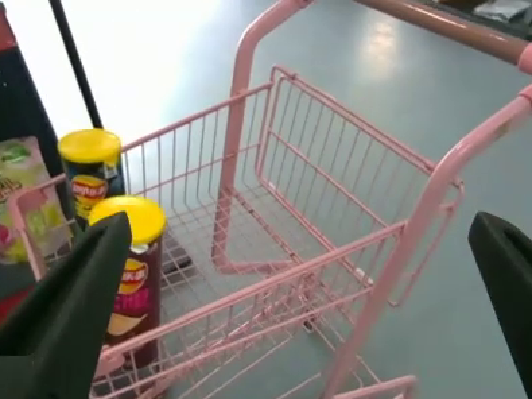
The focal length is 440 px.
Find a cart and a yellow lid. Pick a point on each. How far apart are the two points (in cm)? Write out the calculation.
Cart: pixel (309, 190), depth ≈ 163.2 cm
Yellow lid: pixel (86, 146), depth ≈ 49.5 cm
Gap across the image ≈ 37.7 cm
Depth gap = 163.2 - 49.5 = 113.7 cm
Straight-line distance = √(gap across the image² + depth gap²) = √(37.7² + 113.7²) = 119.8 cm
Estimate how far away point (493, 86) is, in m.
2.288
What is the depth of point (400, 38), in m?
2.635
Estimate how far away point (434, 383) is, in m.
1.208
